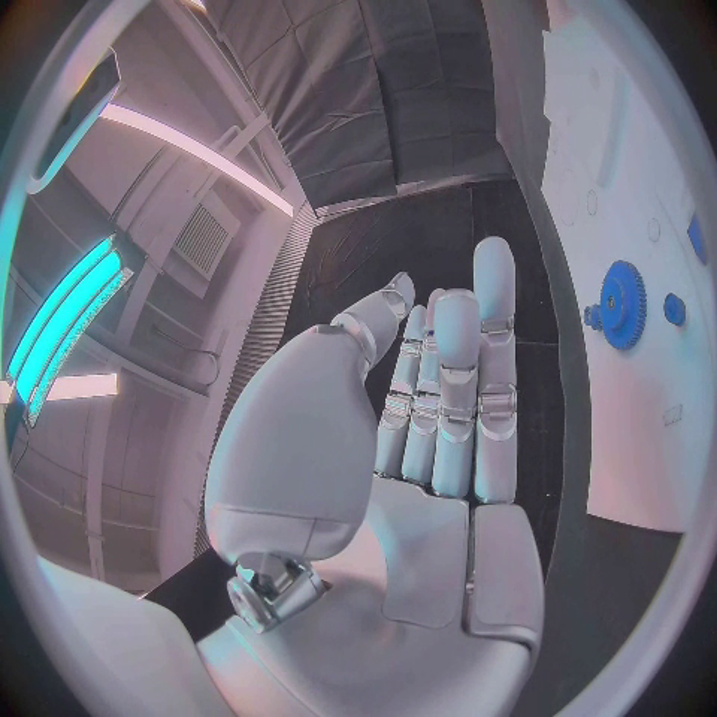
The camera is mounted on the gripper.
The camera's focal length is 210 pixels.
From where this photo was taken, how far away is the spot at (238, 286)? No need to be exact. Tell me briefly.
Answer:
1631 millimeters, roughly.
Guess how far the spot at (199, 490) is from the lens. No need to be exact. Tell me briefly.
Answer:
About 1142 millimeters.
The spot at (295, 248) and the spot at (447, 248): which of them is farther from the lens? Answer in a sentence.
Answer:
The spot at (295, 248), it's more distant.
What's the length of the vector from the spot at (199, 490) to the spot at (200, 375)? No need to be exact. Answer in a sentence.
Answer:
I'd say 755 millimeters.
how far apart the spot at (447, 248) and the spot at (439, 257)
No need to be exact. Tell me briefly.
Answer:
Roughly 59 millimeters in a straight line.
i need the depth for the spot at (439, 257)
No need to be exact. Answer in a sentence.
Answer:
The spot at (439, 257) sits about 893 millimeters away.
